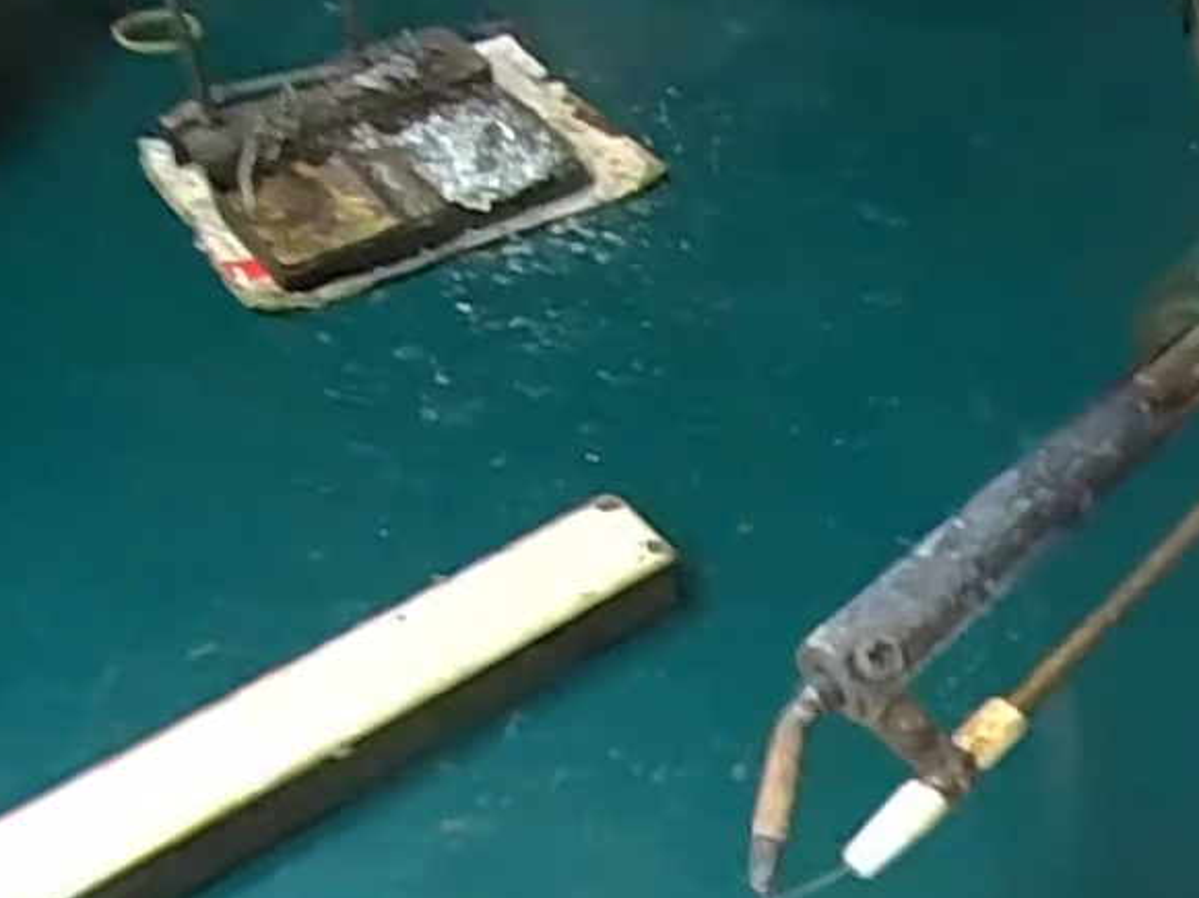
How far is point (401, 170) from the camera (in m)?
0.447
